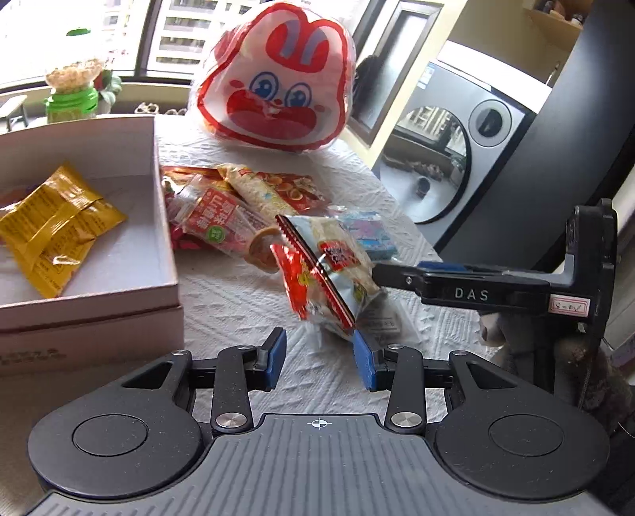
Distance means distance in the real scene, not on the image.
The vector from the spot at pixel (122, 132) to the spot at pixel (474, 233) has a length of 103.5 cm.
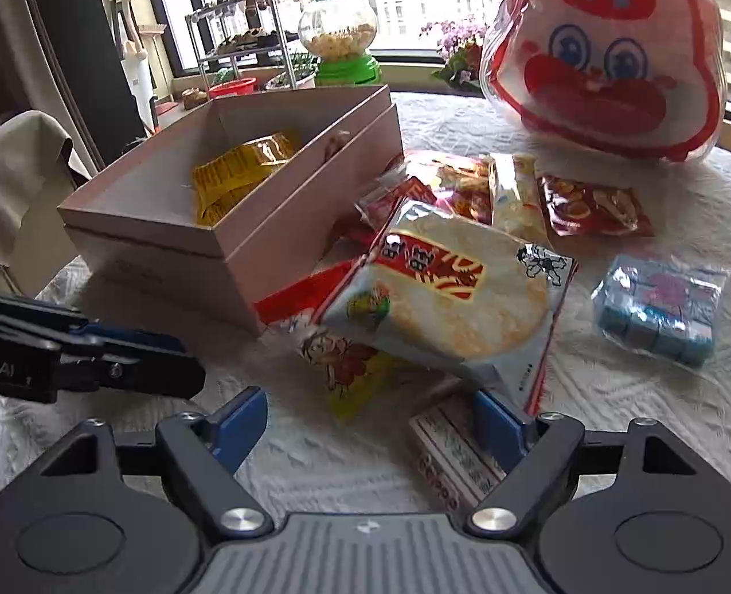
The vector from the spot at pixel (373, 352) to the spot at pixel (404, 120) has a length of 30.9 cm.
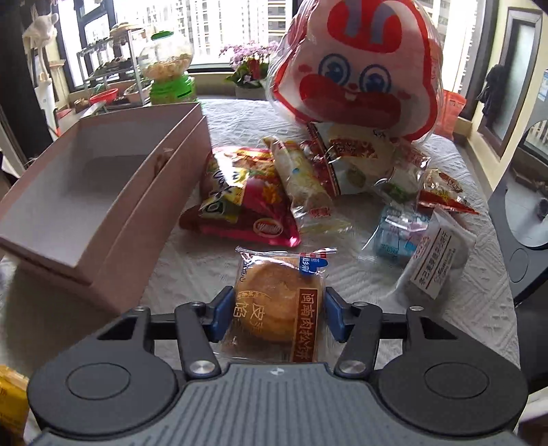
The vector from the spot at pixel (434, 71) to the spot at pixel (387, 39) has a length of 6.4 cm.
